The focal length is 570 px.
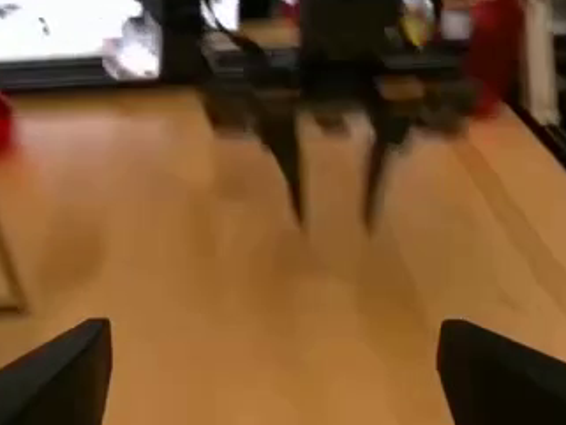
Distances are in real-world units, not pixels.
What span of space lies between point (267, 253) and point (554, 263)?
0.720ft

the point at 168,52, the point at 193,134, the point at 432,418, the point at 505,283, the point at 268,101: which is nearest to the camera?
the point at 432,418

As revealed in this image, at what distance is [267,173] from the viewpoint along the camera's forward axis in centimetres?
52.7

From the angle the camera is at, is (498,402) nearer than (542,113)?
Yes

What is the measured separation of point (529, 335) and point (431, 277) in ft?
0.25

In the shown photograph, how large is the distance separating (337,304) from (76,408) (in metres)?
0.34

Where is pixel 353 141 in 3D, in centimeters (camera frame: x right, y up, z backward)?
(6.7, 6.8, -57.4)

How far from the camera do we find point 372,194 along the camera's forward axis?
1.413 ft

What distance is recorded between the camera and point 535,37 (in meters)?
0.62

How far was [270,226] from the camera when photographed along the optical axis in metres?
0.47

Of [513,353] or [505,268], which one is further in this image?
[505,268]

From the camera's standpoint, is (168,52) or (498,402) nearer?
(498,402)

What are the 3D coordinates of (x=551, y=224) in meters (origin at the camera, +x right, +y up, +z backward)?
(0.218, -0.011, -0.494)

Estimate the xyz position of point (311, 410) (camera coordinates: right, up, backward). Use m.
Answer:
(0.016, -0.119, -0.341)

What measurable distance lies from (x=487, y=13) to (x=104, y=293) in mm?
467

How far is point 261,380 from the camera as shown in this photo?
13.97 inches

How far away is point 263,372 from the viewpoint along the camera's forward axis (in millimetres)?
360

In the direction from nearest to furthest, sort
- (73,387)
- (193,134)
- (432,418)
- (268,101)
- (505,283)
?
1. (73,387)
2. (432,418)
3. (268,101)
4. (505,283)
5. (193,134)

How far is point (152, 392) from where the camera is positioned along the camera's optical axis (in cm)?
34.1

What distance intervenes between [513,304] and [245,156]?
0.862 feet

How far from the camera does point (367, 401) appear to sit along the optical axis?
35.0 cm

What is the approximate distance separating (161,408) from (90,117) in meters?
0.36

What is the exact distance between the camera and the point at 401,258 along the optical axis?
0.45 meters
